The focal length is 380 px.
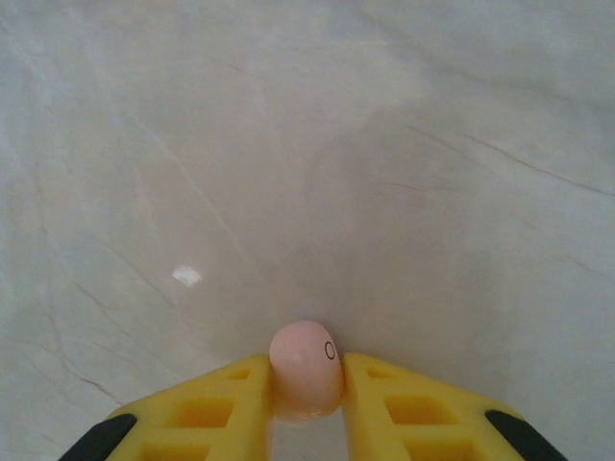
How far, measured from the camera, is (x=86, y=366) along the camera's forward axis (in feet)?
0.360

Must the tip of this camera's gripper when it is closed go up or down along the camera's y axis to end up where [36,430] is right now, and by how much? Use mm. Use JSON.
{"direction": "down", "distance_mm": 29}

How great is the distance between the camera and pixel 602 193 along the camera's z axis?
0.236ft

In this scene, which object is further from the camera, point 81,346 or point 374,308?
point 81,346

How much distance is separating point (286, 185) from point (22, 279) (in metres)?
0.085

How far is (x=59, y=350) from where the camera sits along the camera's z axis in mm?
111

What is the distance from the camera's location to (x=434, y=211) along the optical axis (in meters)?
0.080

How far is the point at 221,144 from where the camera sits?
8.8cm

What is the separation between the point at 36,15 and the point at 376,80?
8.4 cm

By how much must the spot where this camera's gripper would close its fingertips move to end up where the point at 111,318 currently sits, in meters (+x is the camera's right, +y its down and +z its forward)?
(-0.055, -0.011, 0.012)

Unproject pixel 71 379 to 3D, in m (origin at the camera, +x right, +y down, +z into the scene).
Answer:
(-0.070, 0.044, 0.112)

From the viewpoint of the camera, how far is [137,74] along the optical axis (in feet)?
0.292

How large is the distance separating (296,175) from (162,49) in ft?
0.140

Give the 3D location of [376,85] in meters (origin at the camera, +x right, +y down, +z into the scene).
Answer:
(0.015, -0.030, 0.078)

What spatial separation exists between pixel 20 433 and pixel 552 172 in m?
0.167

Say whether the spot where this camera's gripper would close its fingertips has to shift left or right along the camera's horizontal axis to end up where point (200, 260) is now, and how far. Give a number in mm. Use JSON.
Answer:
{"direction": "left", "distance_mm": 27}

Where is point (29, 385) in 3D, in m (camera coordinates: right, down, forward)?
(-0.085, 0.048, 0.117)

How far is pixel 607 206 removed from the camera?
0.237 feet

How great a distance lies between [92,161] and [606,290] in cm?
12.1

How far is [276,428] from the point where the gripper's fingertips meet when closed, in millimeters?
20

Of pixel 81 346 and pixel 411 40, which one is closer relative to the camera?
pixel 411 40

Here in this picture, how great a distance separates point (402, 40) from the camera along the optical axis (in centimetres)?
7.5

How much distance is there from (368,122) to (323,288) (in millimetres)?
39

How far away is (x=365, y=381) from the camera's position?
0.244ft

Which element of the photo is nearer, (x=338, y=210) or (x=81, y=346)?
(x=338, y=210)
